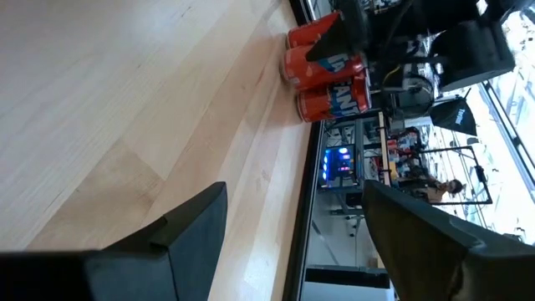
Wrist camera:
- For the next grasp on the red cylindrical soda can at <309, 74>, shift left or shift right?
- right
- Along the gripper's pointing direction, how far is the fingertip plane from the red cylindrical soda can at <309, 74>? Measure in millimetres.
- around 386 mm
